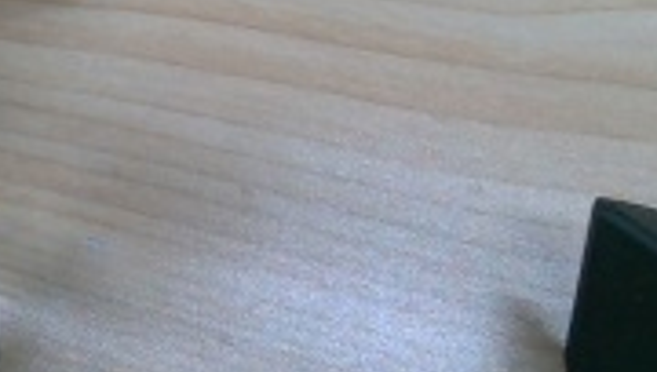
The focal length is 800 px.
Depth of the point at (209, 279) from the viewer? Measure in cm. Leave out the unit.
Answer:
10
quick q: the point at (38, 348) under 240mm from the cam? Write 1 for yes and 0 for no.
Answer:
1
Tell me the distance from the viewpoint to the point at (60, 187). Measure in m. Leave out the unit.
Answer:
0.11
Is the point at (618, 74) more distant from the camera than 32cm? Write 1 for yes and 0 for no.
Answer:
0
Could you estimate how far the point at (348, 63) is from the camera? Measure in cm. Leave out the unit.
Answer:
13
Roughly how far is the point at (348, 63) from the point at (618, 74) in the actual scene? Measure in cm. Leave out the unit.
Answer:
4
